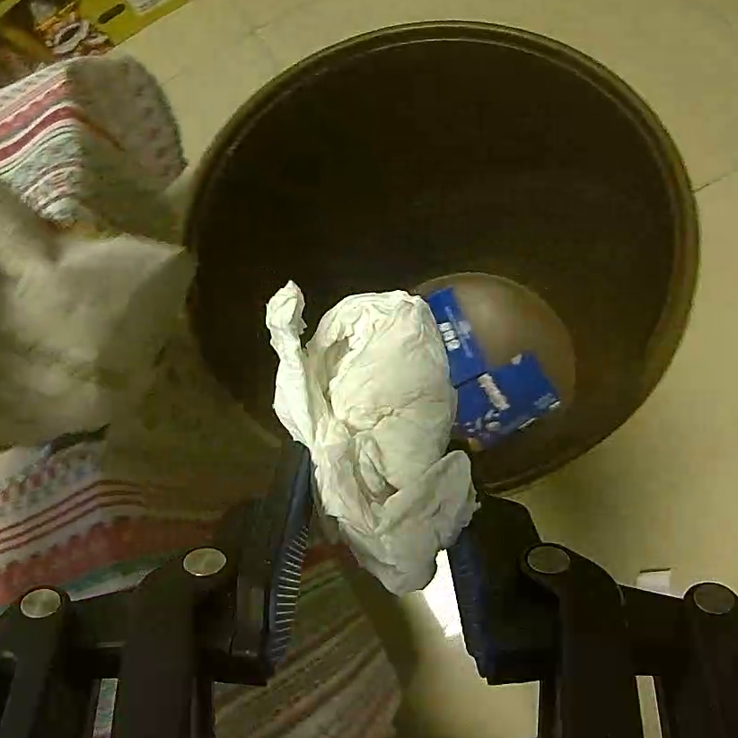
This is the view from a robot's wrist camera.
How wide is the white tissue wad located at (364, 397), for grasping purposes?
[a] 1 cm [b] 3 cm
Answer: b
